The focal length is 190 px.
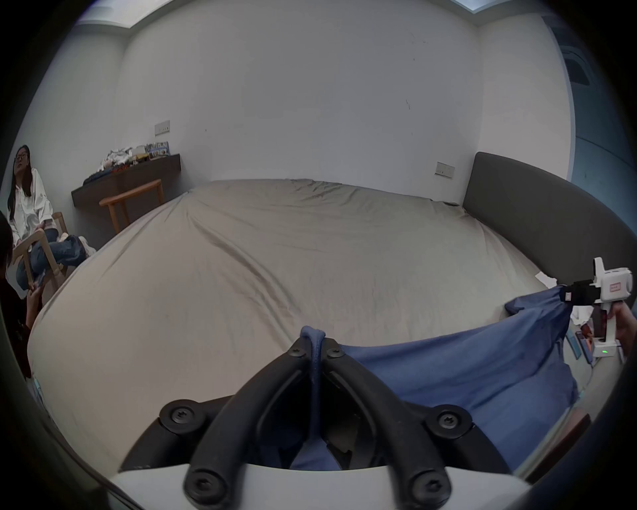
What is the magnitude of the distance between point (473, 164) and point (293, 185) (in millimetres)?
1397

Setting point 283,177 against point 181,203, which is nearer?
point 181,203

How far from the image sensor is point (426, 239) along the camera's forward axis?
2.054ft

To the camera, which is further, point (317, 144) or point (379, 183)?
point (379, 183)

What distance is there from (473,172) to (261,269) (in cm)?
162.5

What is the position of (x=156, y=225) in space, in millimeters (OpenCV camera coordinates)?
(-629, -117, 547)

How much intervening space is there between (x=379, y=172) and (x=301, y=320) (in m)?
1.198

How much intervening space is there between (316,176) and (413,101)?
88.3 centimetres

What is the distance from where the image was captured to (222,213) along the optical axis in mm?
650

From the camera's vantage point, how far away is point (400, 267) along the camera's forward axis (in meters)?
0.456

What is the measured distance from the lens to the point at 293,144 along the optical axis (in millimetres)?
1083

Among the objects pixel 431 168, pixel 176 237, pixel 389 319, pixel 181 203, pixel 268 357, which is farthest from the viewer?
pixel 431 168

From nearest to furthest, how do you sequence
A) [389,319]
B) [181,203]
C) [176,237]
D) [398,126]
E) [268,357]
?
[268,357] → [389,319] → [176,237] → [181,203] → [398,126]

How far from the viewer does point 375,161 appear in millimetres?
1136

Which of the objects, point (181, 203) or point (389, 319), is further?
point (181, 203)

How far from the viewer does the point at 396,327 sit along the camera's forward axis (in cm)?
30.0

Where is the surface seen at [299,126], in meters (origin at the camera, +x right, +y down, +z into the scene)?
(-0.124, -0.826, 1.015)

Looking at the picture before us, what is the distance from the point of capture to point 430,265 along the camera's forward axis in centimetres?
47.7

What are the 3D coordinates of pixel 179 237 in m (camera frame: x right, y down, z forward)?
(-0.437, -0.059, 0.488)

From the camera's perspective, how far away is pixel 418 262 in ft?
1.595

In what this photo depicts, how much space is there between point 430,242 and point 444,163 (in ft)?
3.196

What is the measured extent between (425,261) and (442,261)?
0.243 feet

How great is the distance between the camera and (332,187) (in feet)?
3.665
